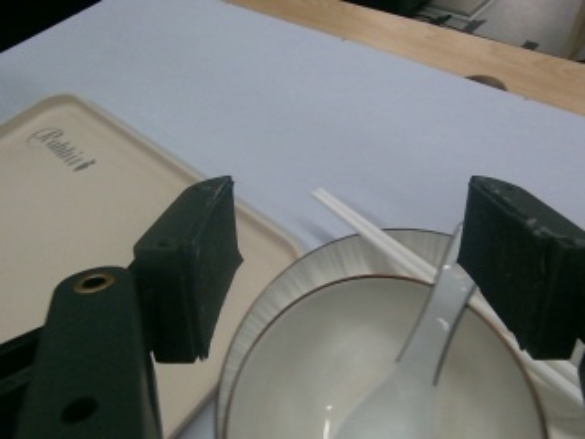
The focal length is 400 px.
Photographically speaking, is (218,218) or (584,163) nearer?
(218,218)

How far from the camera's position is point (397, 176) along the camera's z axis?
0.29m

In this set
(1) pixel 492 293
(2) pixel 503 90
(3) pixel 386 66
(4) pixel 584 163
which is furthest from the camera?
(3) pixel 386 66

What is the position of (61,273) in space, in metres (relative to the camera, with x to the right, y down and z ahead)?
(-0.166, 0.039, 0.303)

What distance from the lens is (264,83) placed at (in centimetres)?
40.5

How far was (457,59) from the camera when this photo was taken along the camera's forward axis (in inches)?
15.85

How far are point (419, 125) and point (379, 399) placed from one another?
0.23 metres

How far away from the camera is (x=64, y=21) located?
62.4 centimetres

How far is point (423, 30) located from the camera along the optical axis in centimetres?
45.0

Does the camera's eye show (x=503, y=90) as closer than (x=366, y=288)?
No

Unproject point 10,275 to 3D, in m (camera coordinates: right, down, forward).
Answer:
(-0.208, 0.041, 0.314)

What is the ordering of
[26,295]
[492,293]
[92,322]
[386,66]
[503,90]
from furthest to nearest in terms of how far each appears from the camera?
[386,66]
[503,90]
[26,295]
[492,293]
[92,322]

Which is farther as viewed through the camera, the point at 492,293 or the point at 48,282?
the point at 48,282

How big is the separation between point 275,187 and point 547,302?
249mm

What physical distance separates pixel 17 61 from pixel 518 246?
2.203 ft

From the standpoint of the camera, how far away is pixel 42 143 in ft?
1.36

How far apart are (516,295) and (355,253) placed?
0.15 m

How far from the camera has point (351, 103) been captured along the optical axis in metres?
0.36

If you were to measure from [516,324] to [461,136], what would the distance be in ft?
0.83

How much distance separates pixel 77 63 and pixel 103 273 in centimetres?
54.6

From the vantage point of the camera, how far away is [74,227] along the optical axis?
330 mm

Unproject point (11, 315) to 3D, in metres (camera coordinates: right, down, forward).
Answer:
(-0.191, 0.066, 0.290)

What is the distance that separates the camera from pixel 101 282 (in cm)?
7.5
